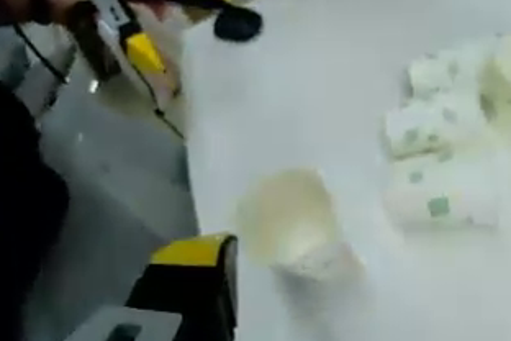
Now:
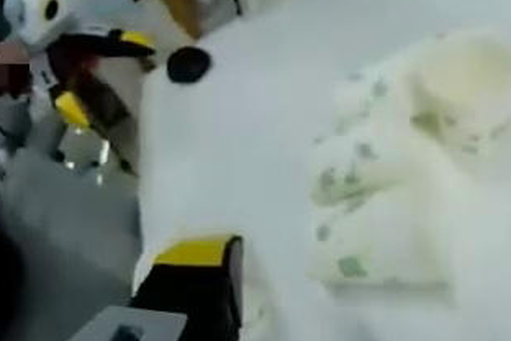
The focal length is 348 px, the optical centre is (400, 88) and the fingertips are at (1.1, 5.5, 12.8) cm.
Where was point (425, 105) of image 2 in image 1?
[490, 88]
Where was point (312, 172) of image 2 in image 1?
[394, 129]
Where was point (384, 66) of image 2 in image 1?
[454, 51]
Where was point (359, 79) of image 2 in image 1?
[434, 58]
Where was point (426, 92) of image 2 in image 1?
[500, 76]
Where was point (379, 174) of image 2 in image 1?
[457, 136]
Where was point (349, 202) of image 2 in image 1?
[434, 155]
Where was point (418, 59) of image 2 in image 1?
[487, 50]
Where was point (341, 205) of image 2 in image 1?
[423, 158]
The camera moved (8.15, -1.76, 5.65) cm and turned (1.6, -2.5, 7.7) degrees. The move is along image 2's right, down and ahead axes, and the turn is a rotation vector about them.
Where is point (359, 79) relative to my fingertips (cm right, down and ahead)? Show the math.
In image 1: (434, 58)
Lens distortion: small
Without the rotation = (434, 58) rotated by (-1.6, 2.5, -7.7) degrees = (446, 62)
Shift in x = 446 - 359 = 87 px
Pixels from centre = 446 - 400 = 46 px
Depth = (focal length × move right - pixels from centre × move ahead) / shift = (348 × 8.15 - 46 × 5.65) / 87 = (2836.2 - 259.9) / 87 = 2576.3 / 87 = 29.6 cm
Right of the camera = (x - centre x) × depth / focal length = (359 - 400) × 29.6 / 348 = -3.5 cm
Down from the camera = (y - centre y) × depth / focal length = (79 - 88) × 29.6 / 348 = -0.8 cm
Offset = (right, down, depth) - fingertips = (-3.5, -0.8, 29.6) - (1.1, 5.5, 12.8) = (-4.6, -6.3, 16.8) cm
Would the fingertips close on that exact spot? no
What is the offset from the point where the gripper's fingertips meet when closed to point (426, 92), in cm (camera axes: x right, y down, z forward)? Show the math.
In image 1: (500, 76)
Lens distortion: small
Without the rotation = (500, 76) rotated by (-1.6, 2.5, -7.7) degrees = (515, 71)
Shift in x = 515 - 426 = 89 px
Pixels from centre = 515 - 400 = 115 px
Depth = (focal length × move right - pixels from centre × move ahead) / shift = (348 × 8.15 - 115 × 5.65) / 89 = (2836.2 - 649.75) / 89 = 2186.45 / 89 = 24.6 cm
Right of the camera = (x - centre x) × depth / focal length = (426 - 400) × 24.6 / 348 = 1.8 cm
Down from the camera = (y - centre y) × depth / focal length = (92 - 88) × 24.6 / 348 = 0.3 cm
Offset = (right, down, depth) - fingertips = (1.8, 0.3, 24.6) - (1.1, 5.5, 12.8) = (0.7, -5.2, 11.8) cm
Would the fingertips close on that exact spot? no
